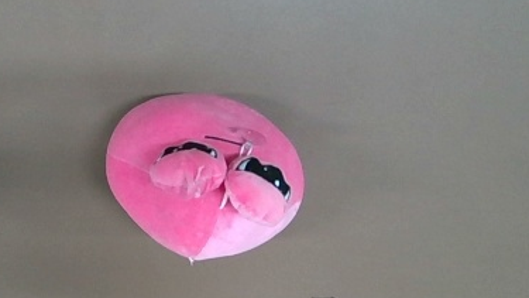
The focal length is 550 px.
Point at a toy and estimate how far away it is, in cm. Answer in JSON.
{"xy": [203, 171], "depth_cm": 41.4}
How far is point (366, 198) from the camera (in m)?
0.599
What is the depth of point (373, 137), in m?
0.586
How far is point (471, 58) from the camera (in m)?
0.566
